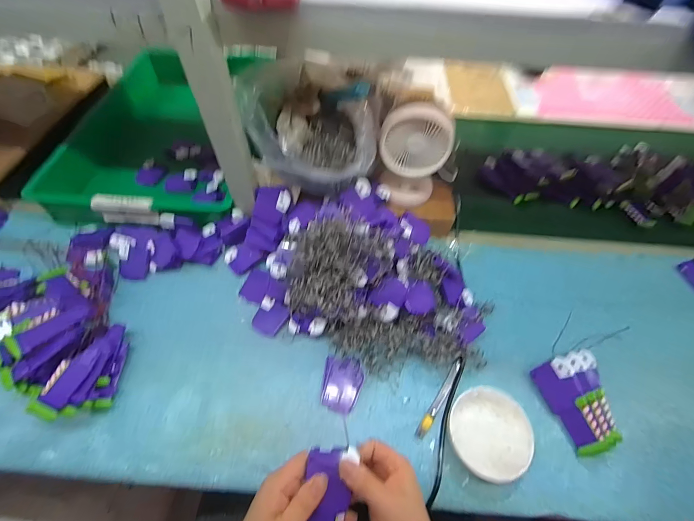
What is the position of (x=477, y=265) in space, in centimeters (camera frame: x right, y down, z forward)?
(23.8, 0.9, 59.9)

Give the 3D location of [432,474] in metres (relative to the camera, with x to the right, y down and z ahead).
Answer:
(0.109, 0.275, 0.421)

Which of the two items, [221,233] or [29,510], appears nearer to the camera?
[221,233]

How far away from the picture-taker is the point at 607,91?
3.000ft

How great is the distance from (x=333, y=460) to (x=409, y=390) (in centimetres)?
18.3

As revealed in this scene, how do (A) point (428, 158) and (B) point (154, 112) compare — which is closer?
(A) point (428, 158)

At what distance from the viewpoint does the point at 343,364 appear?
19.31 inches

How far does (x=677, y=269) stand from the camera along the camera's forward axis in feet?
1.966

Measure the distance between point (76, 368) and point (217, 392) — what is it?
0.184 meters

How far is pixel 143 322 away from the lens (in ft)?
1.737

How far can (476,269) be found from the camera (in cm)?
59.7

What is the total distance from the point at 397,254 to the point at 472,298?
0.154 metres

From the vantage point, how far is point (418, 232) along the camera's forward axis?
1.888 feet

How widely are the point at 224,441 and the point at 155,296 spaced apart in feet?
0.879

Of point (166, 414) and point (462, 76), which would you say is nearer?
point (166, 414)

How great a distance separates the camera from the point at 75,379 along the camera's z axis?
1.419ft

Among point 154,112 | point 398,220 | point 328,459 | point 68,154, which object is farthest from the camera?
point 154,112

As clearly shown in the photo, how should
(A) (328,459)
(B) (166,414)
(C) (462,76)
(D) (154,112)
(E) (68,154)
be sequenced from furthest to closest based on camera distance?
(C) (462,76), (D) (154,112), (E) (68,154), (B) (166,414), (A) (328,459)

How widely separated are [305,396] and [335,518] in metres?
0.164

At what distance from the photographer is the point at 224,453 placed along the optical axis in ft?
1.414

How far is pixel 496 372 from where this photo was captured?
0.490 metres

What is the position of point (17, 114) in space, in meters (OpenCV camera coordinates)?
(-0.712, -0.315, 0.709)

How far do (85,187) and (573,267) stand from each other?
0.970m
